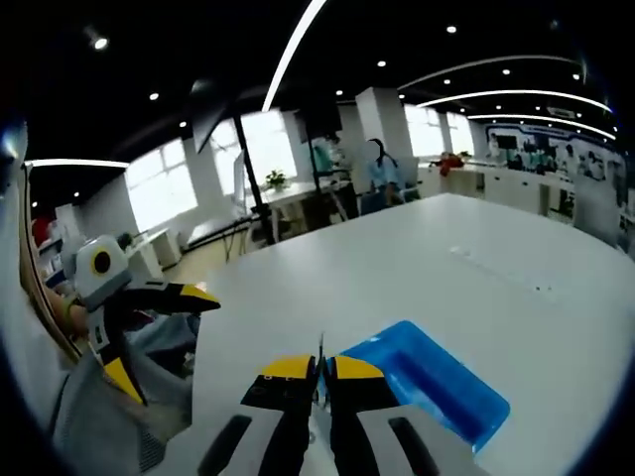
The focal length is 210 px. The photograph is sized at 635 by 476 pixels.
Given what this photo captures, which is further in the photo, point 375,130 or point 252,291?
point 375,130

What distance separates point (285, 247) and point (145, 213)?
4533 mm

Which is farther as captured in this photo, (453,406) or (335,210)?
(335,210)

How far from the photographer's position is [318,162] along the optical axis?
1739 millimetres

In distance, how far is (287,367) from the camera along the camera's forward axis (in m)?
0.083

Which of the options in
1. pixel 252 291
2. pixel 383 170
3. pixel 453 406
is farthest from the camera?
pixel 383 170

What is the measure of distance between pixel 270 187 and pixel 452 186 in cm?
270.7

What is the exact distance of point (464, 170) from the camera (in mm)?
2144

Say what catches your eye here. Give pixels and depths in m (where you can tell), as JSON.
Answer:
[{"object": "tweezers", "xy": [320, 348]}, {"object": "container", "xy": [437, 387], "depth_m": 0.169}]

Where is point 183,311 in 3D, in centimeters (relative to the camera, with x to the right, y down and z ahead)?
(-15.4, 6.5, 19.3)

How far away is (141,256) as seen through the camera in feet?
7.350

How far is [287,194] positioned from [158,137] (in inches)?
143.58

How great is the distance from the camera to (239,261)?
662 mm

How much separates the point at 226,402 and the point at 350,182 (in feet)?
8.588

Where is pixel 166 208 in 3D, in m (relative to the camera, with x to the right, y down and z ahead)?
(-3.239, -0.947, 3.468)

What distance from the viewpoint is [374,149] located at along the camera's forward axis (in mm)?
1947

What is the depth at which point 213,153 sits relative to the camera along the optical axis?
3.532m

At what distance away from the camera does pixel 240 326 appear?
0.354 meters
